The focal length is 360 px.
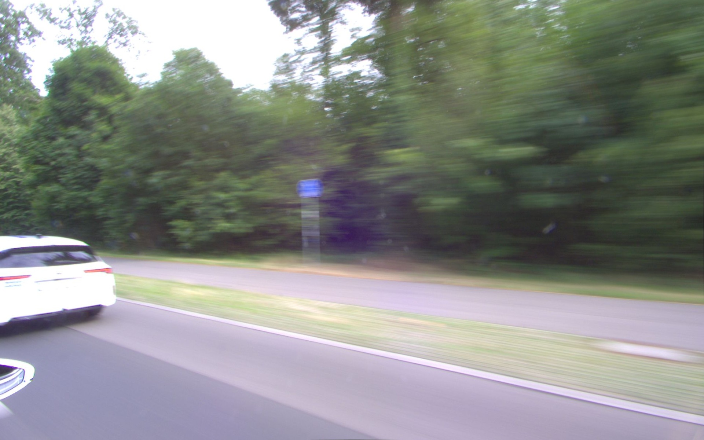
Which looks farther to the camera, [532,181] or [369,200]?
[369,200]

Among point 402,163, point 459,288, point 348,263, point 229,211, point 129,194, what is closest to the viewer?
point 459,288

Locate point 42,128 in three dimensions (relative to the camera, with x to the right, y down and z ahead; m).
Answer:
(-19.64, -5.97, 22.83)

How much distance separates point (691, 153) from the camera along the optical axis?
704cm

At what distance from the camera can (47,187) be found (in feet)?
75.3

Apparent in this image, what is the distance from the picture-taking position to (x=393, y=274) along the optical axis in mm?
11199

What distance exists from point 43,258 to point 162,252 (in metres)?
16.6

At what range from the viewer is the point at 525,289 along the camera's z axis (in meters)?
8.34

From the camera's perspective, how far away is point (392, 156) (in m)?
12.5

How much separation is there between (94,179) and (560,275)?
25.6m

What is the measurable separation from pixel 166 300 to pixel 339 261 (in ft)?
24.6

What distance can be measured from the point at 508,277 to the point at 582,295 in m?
2.51

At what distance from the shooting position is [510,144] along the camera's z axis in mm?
10988

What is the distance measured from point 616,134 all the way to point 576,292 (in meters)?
4.51

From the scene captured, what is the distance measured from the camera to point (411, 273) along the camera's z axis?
11.3 m

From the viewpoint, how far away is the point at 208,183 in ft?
56.3

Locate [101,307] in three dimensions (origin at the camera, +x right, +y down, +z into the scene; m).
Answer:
(-3.77, 1.17, 5.39)

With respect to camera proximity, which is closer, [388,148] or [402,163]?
[402,163]

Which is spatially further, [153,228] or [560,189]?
[153,228]

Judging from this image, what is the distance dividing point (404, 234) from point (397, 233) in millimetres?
267

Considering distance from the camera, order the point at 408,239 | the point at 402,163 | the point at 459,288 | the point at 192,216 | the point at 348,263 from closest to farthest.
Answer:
the point at 459,288, the point at 402,163, the point at 408,239, the point at 348,263, the point at 192,216

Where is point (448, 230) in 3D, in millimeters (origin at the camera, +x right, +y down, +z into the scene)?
(3161, 113, 11879)

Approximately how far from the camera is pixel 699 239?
26.3ft
